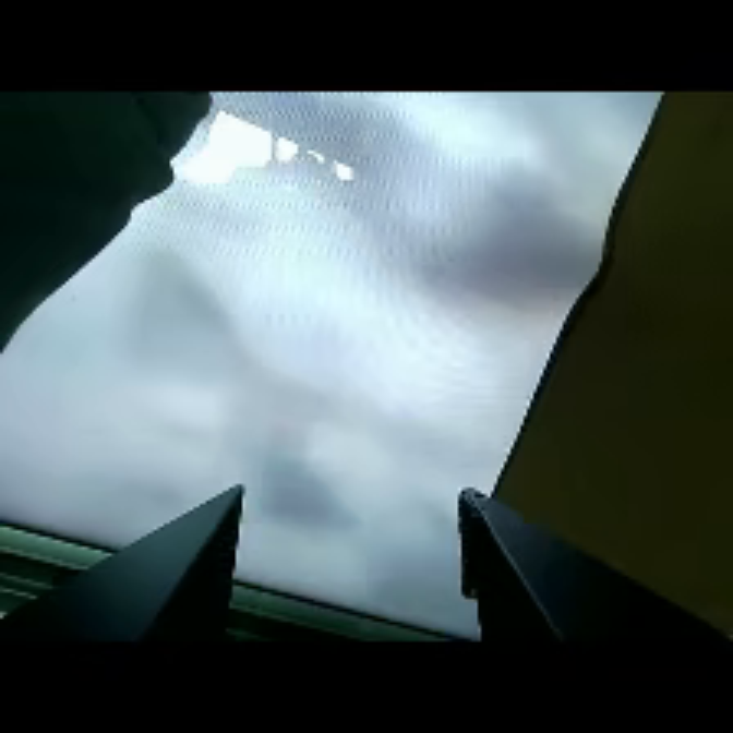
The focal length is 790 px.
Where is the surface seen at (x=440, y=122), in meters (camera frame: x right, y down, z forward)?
(0.034, -0.089, 0.272)

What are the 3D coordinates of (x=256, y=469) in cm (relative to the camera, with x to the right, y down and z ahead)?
(-3.5, 3.7, 32.6)

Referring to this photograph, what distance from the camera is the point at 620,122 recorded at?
10.77 inches

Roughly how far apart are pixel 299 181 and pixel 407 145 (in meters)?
0.04

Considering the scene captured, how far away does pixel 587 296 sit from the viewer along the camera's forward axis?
0.981ft

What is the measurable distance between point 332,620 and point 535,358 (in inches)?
5.86

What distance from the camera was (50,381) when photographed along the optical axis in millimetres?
305

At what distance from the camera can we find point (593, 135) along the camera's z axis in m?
0.28

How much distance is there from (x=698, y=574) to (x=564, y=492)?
0.07 m

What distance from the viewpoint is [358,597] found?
1.169 feet

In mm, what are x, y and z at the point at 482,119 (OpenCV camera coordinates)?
(49, -90, 272)

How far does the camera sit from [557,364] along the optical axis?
311mm

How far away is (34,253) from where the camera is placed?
0.27m

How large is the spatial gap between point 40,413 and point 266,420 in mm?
89

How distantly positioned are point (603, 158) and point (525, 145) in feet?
0.10

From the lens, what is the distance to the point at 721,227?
0.916ft

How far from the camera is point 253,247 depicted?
0.941 ft

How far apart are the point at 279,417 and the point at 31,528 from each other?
11.8 centimetres
